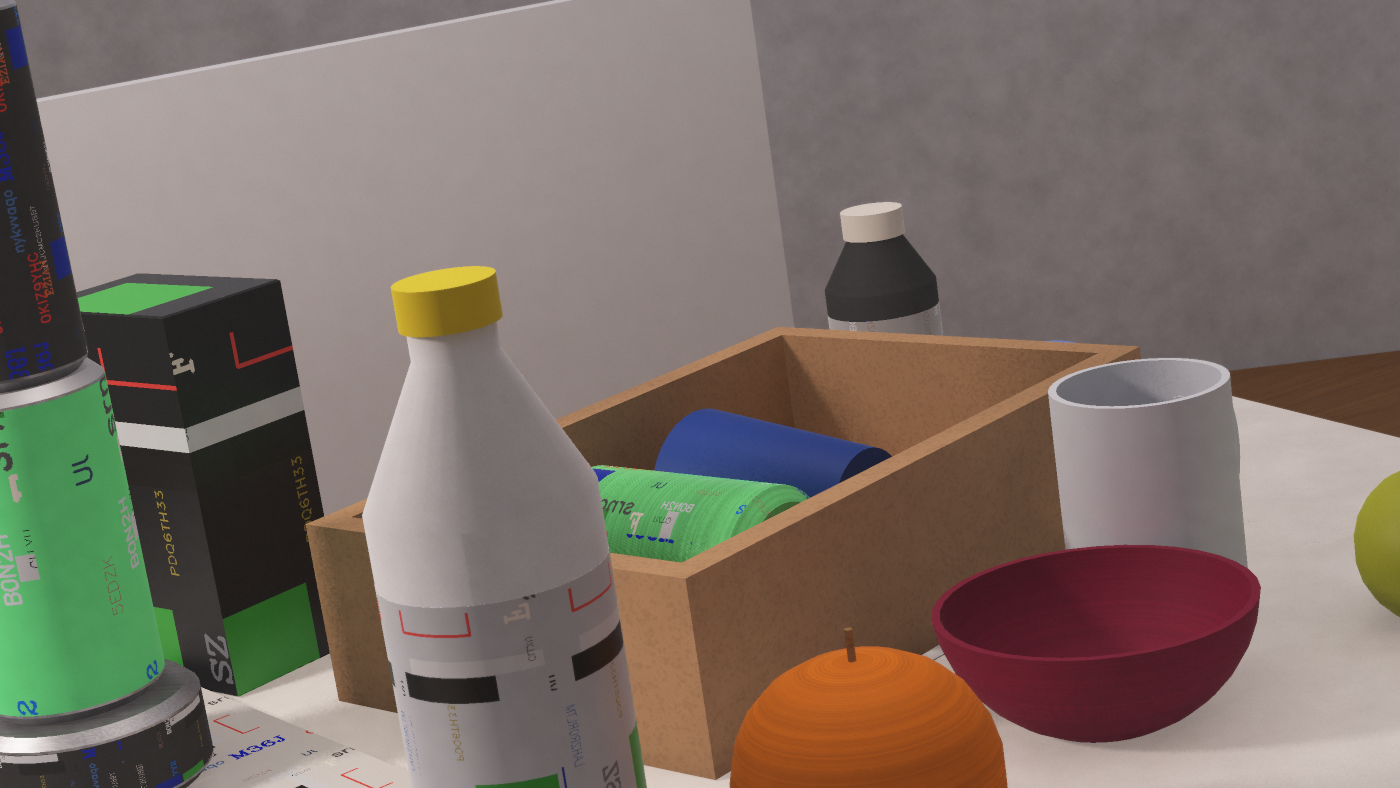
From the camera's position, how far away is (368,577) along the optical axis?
982 millimetres

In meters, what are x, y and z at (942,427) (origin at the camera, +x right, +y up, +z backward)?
(0.110, -0.015, -1.148)

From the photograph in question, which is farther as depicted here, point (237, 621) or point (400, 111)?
point (400, 111)

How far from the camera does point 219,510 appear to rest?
3.360ft

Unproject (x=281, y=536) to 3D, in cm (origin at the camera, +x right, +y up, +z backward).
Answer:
(-17.4, -5.9, -105.0)

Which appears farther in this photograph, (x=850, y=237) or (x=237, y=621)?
(x=850, y=237)

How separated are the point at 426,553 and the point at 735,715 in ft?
0.717

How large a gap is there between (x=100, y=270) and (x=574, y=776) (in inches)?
32.50

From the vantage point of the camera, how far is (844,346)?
117.2cm

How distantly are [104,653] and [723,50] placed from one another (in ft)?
2.697

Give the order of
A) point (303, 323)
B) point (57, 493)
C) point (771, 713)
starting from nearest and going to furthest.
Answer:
point (771, 713) → point (57, 493) → point (303, 323)

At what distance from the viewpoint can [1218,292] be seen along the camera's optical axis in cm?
352.3

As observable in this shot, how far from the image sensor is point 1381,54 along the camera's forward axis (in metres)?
3.424

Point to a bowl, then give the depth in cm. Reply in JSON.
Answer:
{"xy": [1099, 621], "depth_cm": 93.2}

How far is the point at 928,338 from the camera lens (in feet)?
3.766

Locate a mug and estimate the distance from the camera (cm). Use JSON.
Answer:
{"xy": [1149, 456], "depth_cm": 92.4}

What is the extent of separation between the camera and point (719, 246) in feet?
5.415

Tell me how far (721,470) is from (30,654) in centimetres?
30.0

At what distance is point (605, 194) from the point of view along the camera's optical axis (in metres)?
1.607
